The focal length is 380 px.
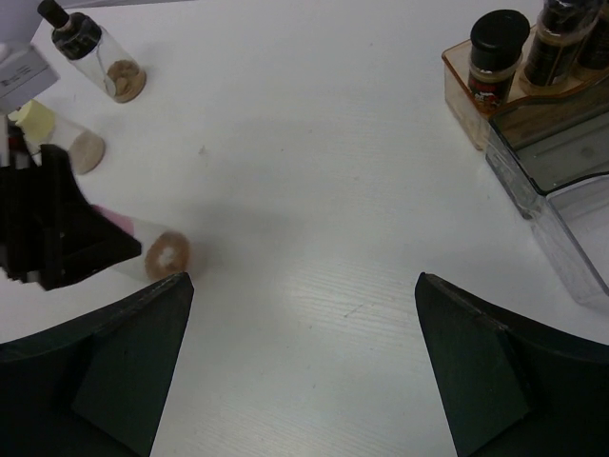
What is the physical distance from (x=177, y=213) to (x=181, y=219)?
1.1 centimetres

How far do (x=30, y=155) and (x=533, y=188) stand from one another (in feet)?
1.178

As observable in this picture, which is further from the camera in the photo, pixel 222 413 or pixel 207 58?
pixel 207 58

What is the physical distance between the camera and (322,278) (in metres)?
0.368

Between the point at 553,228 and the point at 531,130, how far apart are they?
10.6 centimetres

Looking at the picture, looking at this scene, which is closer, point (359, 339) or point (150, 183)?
point (359, 339)

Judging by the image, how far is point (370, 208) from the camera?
1.234 feet

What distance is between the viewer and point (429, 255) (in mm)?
343

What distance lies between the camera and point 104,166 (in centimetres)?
52.1

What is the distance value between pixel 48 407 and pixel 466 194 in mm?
354

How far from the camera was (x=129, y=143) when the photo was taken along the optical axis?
519 mm

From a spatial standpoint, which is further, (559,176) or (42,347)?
(559,176)

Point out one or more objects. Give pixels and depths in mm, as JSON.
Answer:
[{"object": "rack", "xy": [461, 105], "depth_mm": 343}]

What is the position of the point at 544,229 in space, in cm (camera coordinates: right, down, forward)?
(19.6, 0.2, 29.9)

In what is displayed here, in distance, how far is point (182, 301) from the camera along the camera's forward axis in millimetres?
139

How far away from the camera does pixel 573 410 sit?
0.060 m

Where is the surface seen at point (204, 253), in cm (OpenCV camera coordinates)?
(-10.9, 3.0, 42.1)

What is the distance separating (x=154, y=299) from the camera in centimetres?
11.5
